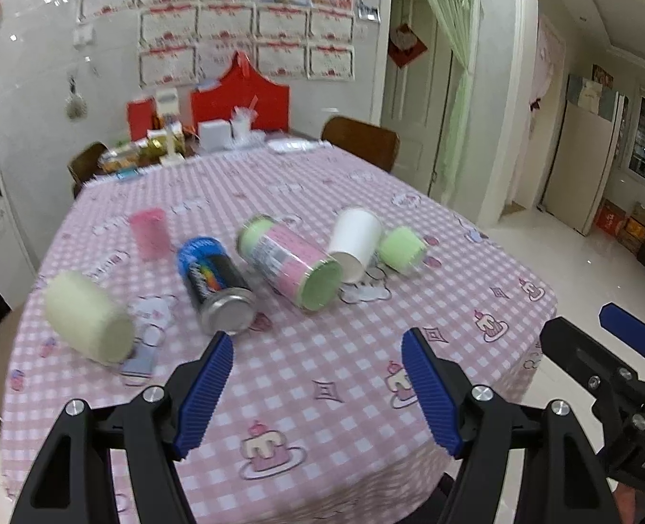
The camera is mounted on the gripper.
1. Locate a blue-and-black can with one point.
column 215, row 284
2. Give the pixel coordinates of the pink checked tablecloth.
column 313, row 368
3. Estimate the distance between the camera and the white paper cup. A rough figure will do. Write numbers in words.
Thirty-six centimetres.
